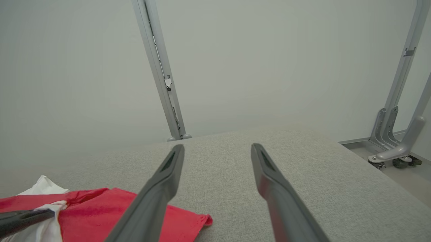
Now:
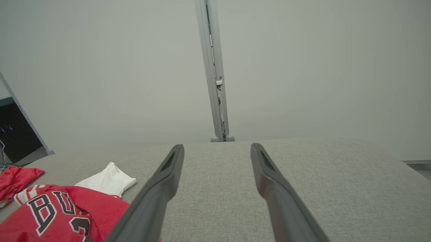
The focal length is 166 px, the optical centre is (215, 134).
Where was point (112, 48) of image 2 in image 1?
[41, 49]
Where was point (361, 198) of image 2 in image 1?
[292, 173]
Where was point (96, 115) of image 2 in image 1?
[30, 126]
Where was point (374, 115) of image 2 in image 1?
[312, 102]
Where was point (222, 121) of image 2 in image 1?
[177, 121]
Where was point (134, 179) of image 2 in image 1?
[66, 190]
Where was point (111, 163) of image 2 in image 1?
[43, 177]
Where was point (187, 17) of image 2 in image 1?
[124, 13]
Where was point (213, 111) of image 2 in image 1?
[166, 110]
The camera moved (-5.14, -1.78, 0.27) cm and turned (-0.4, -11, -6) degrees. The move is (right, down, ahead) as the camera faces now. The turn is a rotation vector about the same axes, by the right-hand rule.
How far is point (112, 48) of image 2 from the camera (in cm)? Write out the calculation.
Same point in image 1: (41, 49)
Lens distortion: too large to triangulate
Depth ≈ 63.8 cm
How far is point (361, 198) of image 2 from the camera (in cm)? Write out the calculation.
Same point in image 1: (292, 173)
Lens distortion: too large to triangulate
Depth ≈ 24.5 cm
